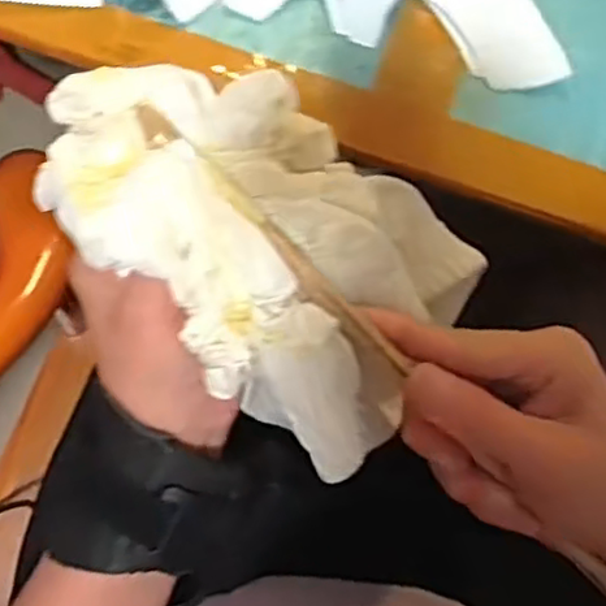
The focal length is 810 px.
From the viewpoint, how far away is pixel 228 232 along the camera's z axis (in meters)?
0.298

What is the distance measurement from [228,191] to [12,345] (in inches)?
7.58

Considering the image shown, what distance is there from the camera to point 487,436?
12.69 inches

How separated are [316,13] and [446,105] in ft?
0.277

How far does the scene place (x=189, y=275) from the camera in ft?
0.988

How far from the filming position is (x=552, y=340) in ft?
1.085

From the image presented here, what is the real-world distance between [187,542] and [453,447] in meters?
0.115

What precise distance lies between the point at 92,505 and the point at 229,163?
0.503ft

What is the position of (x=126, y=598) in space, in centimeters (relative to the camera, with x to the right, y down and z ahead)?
(-7.9, 13.1, 36.1)

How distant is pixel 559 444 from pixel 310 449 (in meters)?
0.090

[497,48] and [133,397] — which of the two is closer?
[133,397]

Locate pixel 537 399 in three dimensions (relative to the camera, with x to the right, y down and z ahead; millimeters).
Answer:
(84, 35, 329)

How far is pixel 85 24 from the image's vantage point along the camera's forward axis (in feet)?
1.385

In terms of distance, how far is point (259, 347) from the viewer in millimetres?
306

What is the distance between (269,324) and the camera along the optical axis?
304 mm

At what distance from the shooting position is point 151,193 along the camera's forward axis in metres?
0.295

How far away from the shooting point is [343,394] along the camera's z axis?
1.066 ft

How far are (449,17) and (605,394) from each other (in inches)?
8.56

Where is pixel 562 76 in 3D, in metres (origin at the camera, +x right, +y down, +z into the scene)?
(0.128, -0.116, 0.439)
